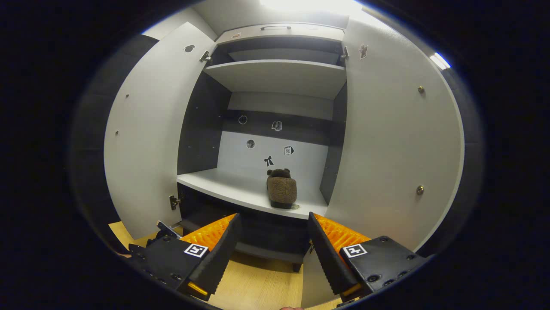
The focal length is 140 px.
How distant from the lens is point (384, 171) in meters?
0.129

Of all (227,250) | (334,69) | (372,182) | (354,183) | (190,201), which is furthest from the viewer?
(190,201)

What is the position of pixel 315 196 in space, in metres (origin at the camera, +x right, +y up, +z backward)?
(0.140, -0.149, -0.450)

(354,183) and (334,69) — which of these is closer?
(354,183)

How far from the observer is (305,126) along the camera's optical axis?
0.558 meters

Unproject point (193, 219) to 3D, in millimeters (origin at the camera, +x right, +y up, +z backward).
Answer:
(-315, -266, -407)

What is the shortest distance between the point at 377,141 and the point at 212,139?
59.2cm

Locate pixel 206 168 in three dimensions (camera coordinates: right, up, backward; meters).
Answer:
(-0.307, -0.049, -0.556)

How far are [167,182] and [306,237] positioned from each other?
0.527 meters

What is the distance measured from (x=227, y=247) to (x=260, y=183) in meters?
0.441

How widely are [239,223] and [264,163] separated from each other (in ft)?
1.550

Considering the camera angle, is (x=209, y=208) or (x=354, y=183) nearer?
(x=354, y=183)

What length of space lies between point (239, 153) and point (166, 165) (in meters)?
0.346

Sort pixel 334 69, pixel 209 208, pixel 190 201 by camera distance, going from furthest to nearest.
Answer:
pixel 209 208
pixel 190 201
pixel 334 69

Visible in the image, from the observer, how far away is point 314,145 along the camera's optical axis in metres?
0.556

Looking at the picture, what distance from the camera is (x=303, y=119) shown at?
0.557 meters

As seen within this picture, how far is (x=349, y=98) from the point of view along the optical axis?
0.848 feet

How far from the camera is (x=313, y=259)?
231 millimetres

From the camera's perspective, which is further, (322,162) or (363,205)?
(322,162)

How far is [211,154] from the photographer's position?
0.569 meters

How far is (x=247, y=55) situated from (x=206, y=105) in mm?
331

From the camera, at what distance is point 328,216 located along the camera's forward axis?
0.265 m

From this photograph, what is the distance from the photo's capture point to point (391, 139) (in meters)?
0.121
